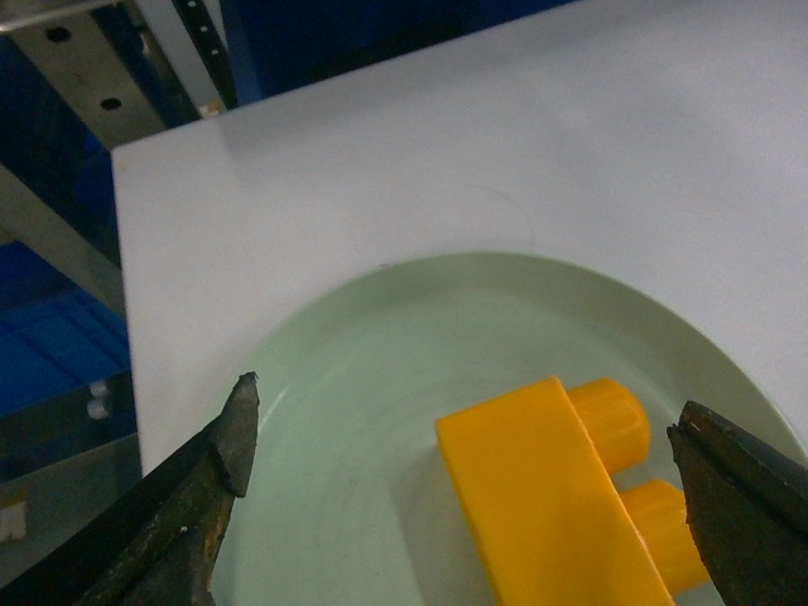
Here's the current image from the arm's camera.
Euclidean distance, fingertips → the orange-yellow block at x=559, y=542? 4.5 cm
Euclidean distance, fingertips → the green plate at x=349, y=518? 7.6 cm
